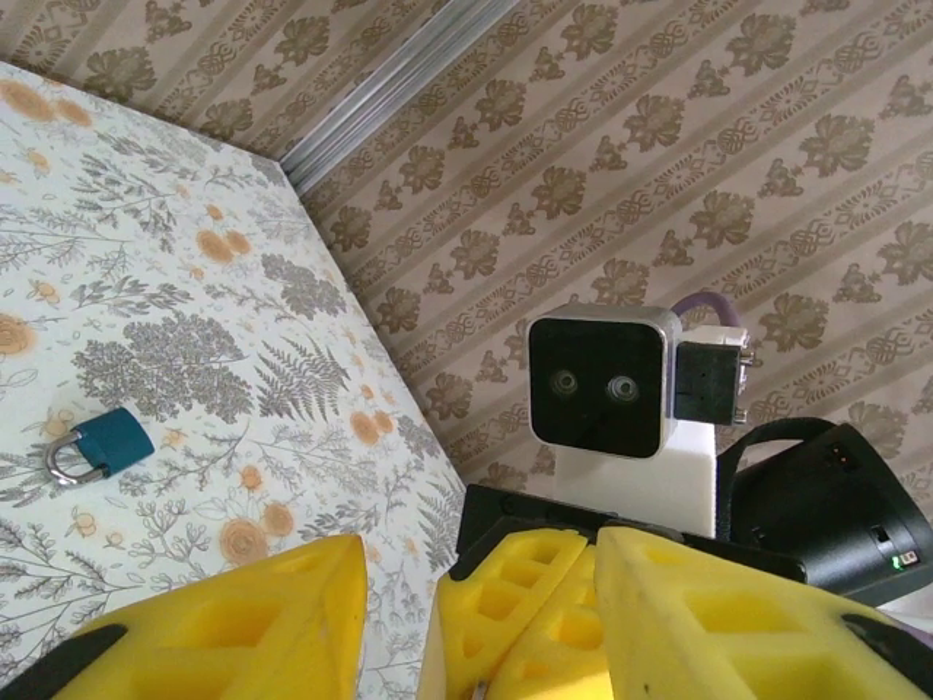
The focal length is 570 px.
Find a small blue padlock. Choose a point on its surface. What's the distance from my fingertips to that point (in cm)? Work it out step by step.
Where the fingertips would meet: pixel (482, 558), depth ≈ 9.4 cm
Small blue padlock: pixel (111, 441), depth ≈ 34.9 cm
Ahead = object depth − fingertip depth = 34.9 − 9.4 = 25.5 cm
Right of the fingertips ≈ -22.5 cm
Down from the fingertips ≈ 2.2 cm
Straight-line distance = √(ahead² + right² + down²) = √(25.5² + (-22.5)² + 2.2²) = 34.1 cm
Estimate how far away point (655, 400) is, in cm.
16.0
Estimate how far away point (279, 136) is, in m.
0.770
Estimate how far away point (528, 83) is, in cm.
72.0
